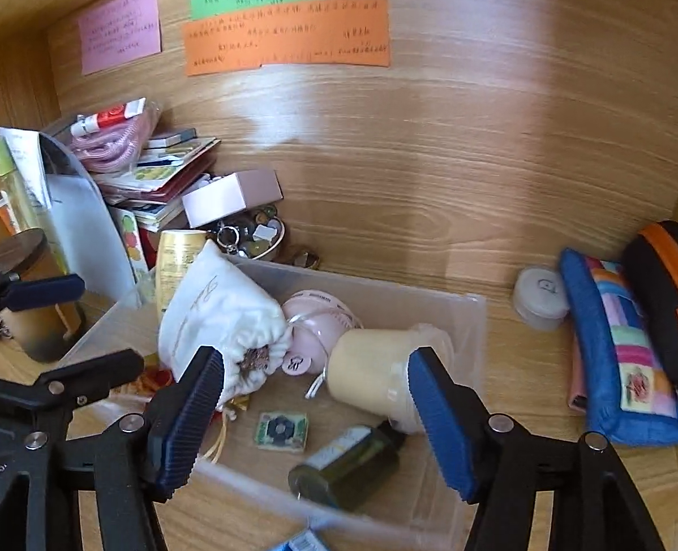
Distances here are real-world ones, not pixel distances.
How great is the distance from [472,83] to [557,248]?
18.3 cm

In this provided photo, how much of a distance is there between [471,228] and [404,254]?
75mm

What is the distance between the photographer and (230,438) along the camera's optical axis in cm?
22.3

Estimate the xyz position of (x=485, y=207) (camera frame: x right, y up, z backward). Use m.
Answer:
(0.141, 0.064, -0.310)

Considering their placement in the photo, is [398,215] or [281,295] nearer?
[281,295]

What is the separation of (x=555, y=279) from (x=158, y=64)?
48.0cm

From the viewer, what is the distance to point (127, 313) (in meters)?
0.237

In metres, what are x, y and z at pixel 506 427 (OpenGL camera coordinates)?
(0.042, -0.038, -0.074)

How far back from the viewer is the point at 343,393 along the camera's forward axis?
217mm

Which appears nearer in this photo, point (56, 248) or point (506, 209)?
point (506, 209)

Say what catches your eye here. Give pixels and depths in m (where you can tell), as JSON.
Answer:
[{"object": "small white pot", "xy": [540, 297], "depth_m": 0.294}, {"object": "dark green bottle", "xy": [348, 465], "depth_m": 0.160}, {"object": "lidded jar", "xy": [38, 332], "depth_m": 0.236}, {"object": "pink round case", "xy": [319, 316], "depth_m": 0.233}, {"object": "white drawstring pouch", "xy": [218, 322], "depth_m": 0.222}, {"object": "blue pencil case", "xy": [625, 348]}]

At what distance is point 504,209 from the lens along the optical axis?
304mm

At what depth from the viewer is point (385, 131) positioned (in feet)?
0.967

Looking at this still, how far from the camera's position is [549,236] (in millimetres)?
304

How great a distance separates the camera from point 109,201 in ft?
0.886

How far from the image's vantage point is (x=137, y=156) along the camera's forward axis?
0.915 feet

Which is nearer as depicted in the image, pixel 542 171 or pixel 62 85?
pixel 542 171

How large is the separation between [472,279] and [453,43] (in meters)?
0.235
